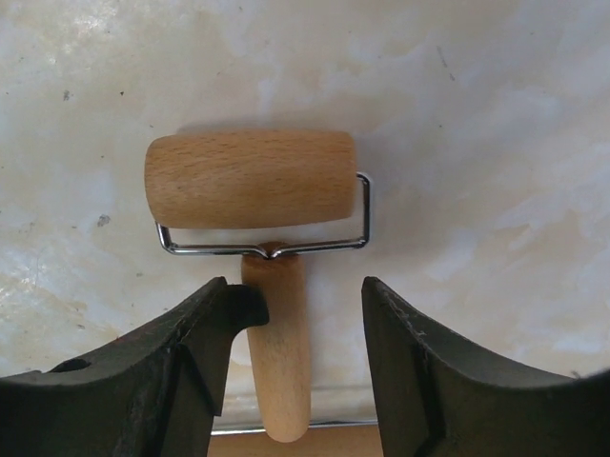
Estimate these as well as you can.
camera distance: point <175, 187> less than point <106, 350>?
nope

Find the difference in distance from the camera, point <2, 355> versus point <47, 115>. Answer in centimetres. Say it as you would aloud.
five centimetres

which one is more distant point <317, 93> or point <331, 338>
point <331, 338>

